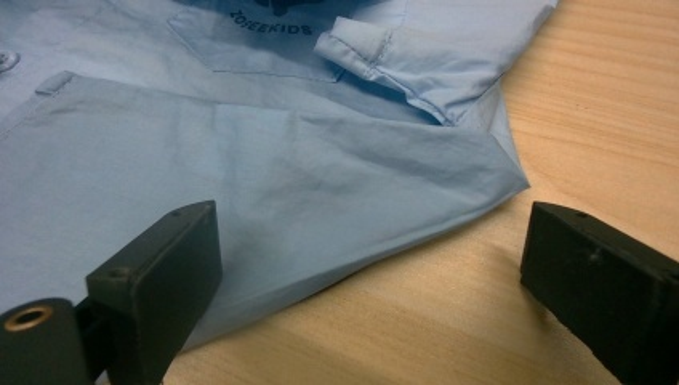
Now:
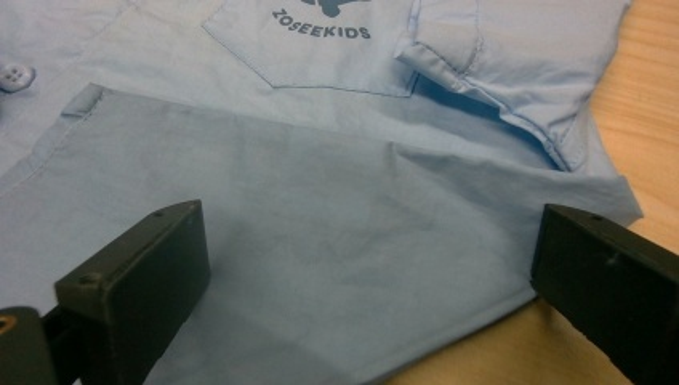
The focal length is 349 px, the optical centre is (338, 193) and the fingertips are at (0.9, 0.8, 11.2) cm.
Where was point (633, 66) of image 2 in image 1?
[555, 74]
